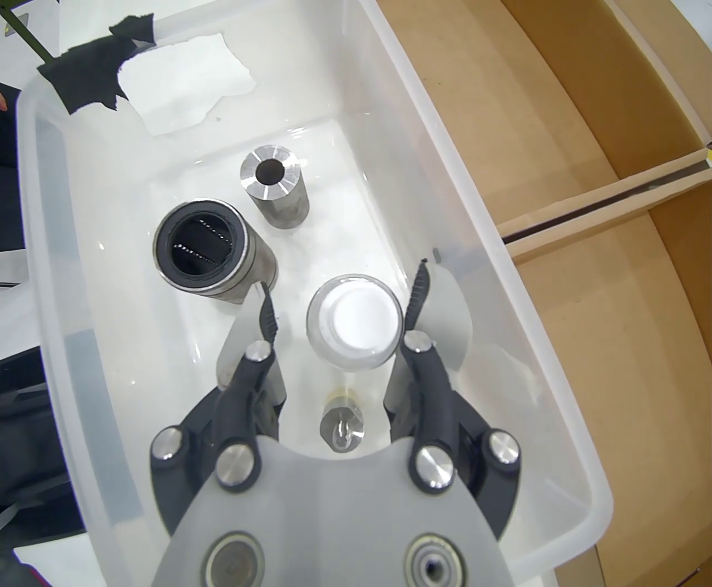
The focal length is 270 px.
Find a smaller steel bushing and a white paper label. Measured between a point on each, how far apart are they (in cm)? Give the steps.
Smaller steel bushing: at (275, 182), depth ≈ 16.8 cm
White paper label: at (182, 95), depth ≈ 16.4 cm
Offset in the image plane ≈ 8.2 cm
Depth offset = 16.8 - 16.4 = 0.4 cm
Straight-line distance = sqrt(offset in the image plane^2 + depth offset^2) = sqrt(8.2^2 + 0.4^2) = 8.2 cm
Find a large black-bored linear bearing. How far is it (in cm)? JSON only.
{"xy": [207, 249], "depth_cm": 17.2}
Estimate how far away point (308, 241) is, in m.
0.209
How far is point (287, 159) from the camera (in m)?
0.164
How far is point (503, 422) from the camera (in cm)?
14.4
